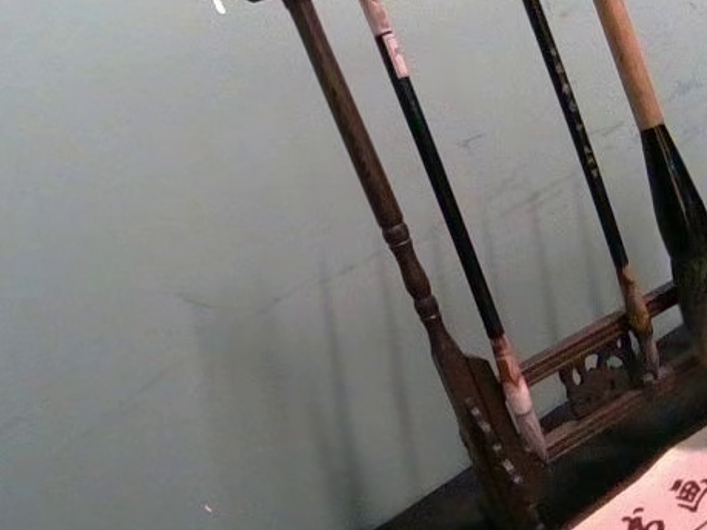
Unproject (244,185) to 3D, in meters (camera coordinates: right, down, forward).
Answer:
(-0.064, -0.047, 0.364)

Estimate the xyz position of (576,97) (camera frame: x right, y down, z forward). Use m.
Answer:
(0.156, -0.117, 0.415)

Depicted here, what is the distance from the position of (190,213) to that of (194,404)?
0.117m

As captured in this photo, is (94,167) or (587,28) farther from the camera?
(587,28)

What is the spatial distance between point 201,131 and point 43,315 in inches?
5.34

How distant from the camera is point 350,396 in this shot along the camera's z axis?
0.391m

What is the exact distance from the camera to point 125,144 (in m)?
0.343

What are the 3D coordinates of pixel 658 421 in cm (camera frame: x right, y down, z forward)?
(15.3, 7.9, 29.6)

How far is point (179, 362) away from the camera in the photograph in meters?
0.370

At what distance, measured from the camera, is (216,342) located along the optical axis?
0.375 m

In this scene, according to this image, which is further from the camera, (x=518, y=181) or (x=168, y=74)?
(x=518, y=181)

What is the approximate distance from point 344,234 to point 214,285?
0.279ft

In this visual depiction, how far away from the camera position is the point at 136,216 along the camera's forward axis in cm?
35.2

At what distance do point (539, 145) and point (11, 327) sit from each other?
0.344 meters

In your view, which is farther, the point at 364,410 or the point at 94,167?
the point at 364,410

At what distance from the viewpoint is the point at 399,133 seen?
14.66 inches

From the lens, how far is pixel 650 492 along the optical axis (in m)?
0.244

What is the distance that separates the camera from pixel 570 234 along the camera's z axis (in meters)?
0.412

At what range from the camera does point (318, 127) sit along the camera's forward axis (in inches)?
14.64

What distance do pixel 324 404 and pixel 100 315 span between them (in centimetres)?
14.5

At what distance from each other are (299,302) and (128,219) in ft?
0.365
